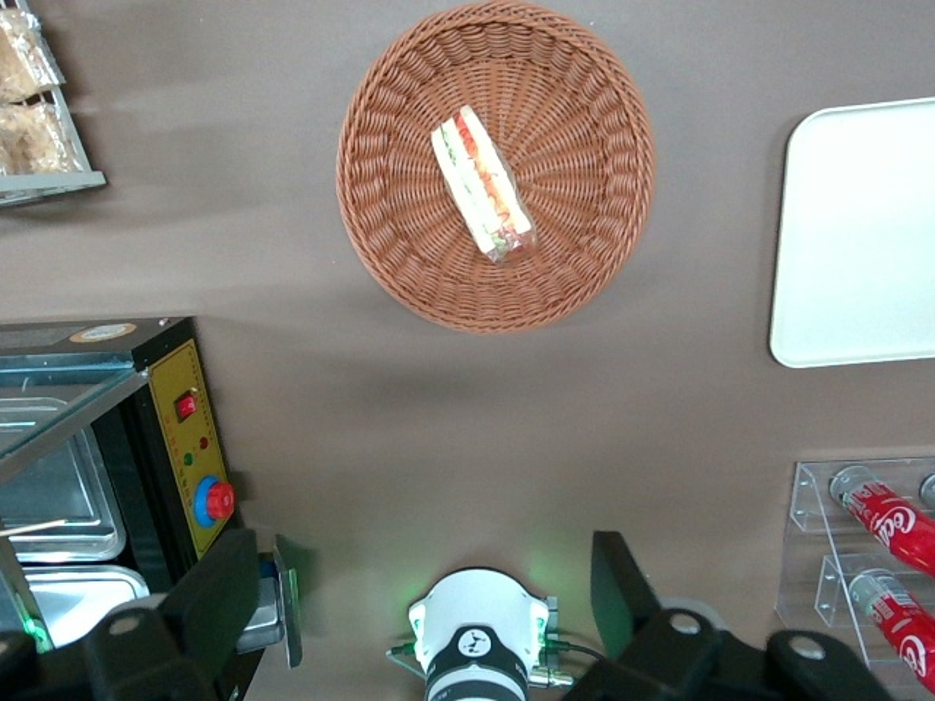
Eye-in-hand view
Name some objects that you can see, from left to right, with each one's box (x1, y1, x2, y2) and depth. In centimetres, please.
- packaged bread: [0, 102, 82, 174], 53.4 cm
- clear acrylic rack: [0, 0, 107, 206], 56.7 cm
- black toaster oven: [0, 318, 241, 647], 56.5 cm
- round wicker basket: [337, 0, 653, 333], 53.8 cm
- packaged bread: [431, 105, 538, 264], 48.3 cm
- white rectangular tray: [771, 98, 935, 368], 59.4 cm
- clear acrylic rack: [776, 457, 935, 701], 71.7 cm
- red soda bottle: [830, 464, 935, 577], 59.0 cm
- red soda bottle: [849, 568, 935, 694], 60.0 cm

